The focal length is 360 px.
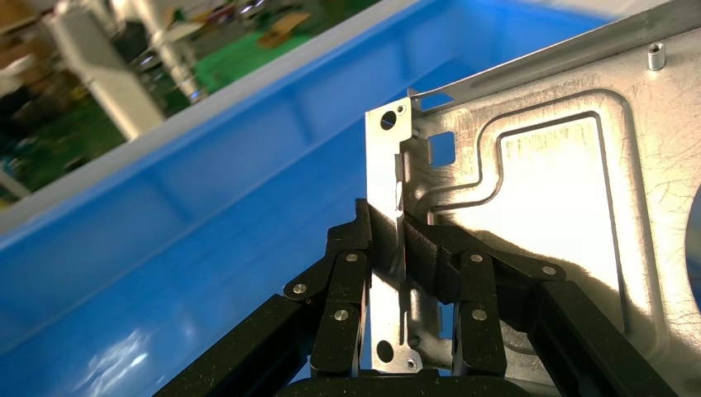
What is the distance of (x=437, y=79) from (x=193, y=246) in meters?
0.306

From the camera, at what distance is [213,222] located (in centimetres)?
35.3

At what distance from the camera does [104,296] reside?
0.320 m

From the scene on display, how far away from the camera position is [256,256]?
31.6cm

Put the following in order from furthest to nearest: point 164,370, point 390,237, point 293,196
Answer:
point 293,196 > point 164,370 > point 390,237

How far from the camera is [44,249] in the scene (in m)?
0.278

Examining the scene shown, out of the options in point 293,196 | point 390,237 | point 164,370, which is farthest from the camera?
point 293,196

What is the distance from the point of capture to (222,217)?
0.355 metres

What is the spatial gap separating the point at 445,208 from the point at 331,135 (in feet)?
0.809

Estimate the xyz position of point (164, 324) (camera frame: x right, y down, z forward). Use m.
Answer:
(-0.151, 0.099, 0.290)

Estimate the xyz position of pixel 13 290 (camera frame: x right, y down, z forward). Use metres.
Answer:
(-0.265, 0.069, 0.280)

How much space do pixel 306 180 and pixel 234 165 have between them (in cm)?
7.1

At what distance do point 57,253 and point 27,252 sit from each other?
0.70 inches

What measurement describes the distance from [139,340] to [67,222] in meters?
0.108

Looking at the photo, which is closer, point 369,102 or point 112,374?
point 112,374

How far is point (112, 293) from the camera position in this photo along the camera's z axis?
320mm

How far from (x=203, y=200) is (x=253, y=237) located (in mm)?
63

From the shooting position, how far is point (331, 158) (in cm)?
37.6

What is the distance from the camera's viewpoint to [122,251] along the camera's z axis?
1.045ft

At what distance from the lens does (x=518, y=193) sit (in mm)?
151

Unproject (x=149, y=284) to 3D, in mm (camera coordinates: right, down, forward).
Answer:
(-181, 73, 320)

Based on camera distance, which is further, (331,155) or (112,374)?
(331,155)
